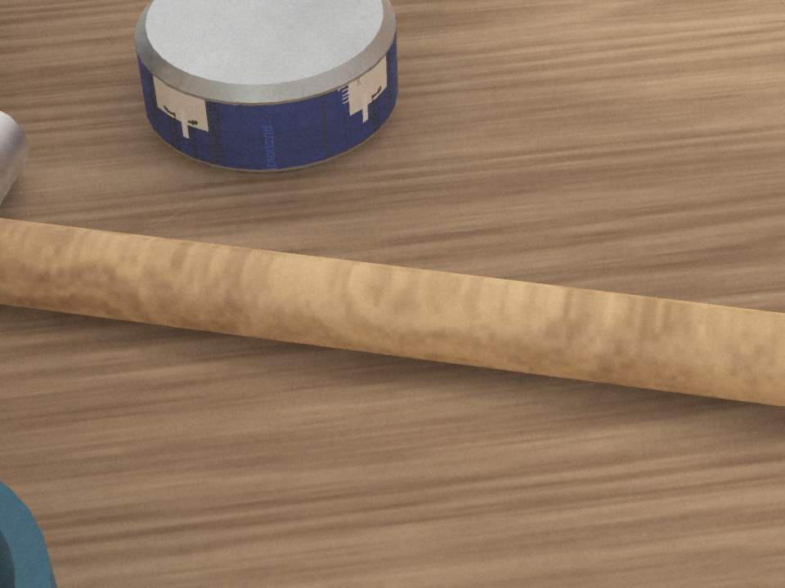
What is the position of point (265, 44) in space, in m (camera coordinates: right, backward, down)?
(-0.040, -0.516, -0.079)

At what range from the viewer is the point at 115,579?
1.331 ft

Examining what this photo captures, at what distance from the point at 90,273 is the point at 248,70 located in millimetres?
89

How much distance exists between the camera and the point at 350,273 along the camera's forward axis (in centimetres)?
44.9

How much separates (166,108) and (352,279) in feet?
0.352

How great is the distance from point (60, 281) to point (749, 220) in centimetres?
20.8

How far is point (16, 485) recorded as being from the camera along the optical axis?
0.429 metres

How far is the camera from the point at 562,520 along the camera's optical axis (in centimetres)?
41.6

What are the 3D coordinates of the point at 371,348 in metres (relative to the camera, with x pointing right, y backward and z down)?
(-0.006, -0.451, 0.015)

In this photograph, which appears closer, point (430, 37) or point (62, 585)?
point (62, 585)

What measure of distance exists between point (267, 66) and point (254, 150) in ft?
0.087

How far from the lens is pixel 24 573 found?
1.140ft

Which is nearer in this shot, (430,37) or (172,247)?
(172,247)

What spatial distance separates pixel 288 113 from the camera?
50.3cm

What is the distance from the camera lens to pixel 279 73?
504 millimetres

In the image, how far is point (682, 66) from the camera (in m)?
0.562

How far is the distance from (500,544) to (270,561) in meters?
0.058

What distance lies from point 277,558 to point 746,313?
140mm

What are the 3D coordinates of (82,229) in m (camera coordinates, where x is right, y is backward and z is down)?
(-0.089, -0.468, -0.018)

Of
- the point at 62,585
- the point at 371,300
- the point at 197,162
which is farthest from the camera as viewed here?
the point at 197,162

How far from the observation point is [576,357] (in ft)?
1.432

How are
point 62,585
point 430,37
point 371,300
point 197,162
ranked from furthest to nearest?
point 430,37
point 197,162
point 371,300
point 62,585

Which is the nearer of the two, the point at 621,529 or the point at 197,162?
the point at 621,529
